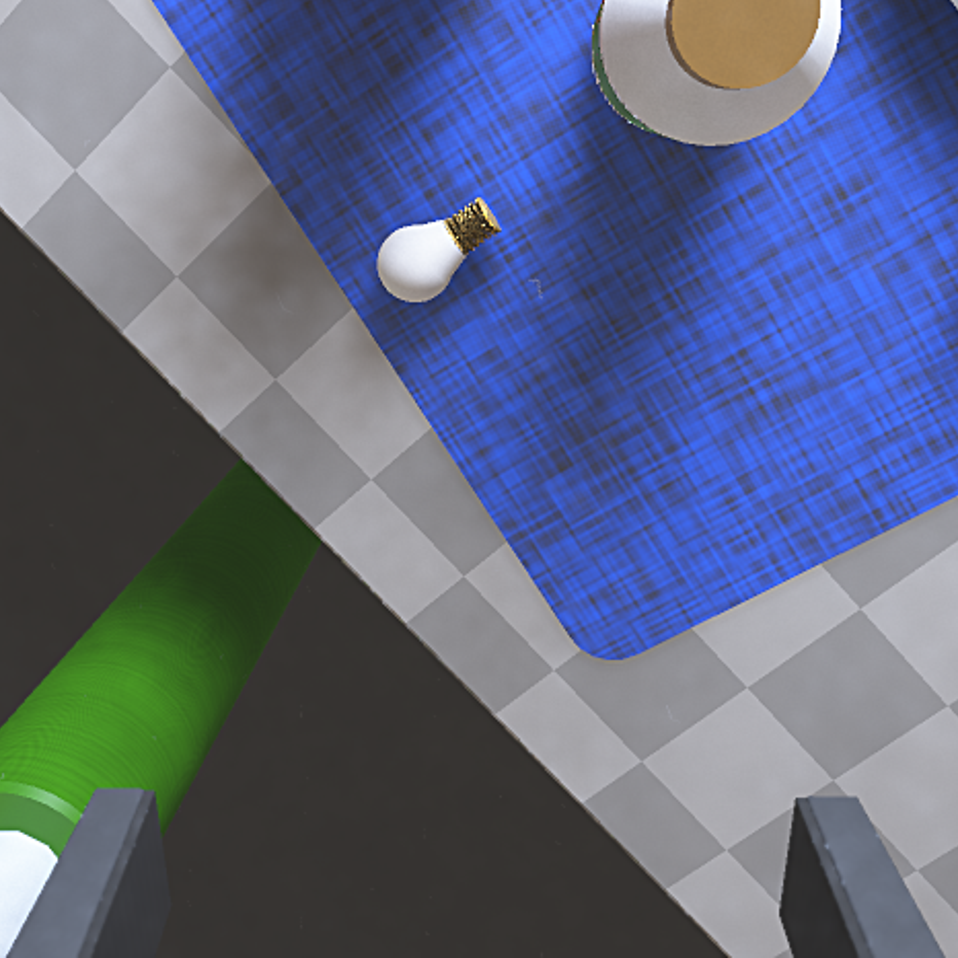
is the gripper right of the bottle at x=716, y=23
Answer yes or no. no
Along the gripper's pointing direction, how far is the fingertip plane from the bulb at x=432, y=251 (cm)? 22.4 centimeters from the fingertips.
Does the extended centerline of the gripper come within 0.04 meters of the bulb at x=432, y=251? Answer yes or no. yes
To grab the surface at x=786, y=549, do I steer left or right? Looks like right.
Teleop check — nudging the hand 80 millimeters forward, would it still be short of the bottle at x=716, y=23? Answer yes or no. yes
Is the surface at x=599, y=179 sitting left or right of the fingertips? The surface at x=599, y=179? right.
